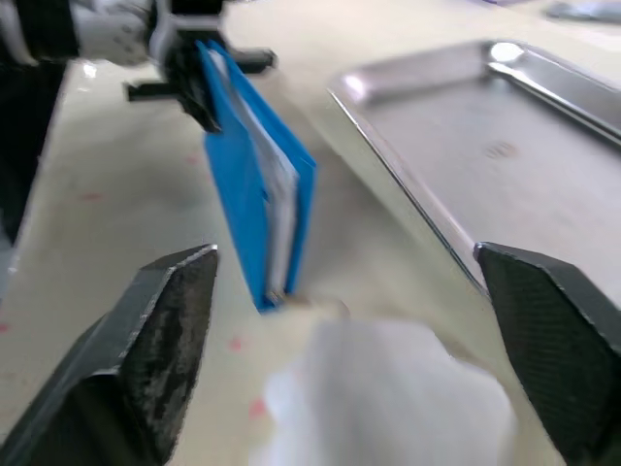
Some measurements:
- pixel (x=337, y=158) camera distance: 11.3 inches
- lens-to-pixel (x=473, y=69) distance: 15.1 inches
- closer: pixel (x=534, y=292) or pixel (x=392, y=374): pixel (x=534, y=292)
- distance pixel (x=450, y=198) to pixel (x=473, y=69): 8.3 inches
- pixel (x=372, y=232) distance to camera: 9.0 inches
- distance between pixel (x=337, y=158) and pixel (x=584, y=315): 9.3 inches
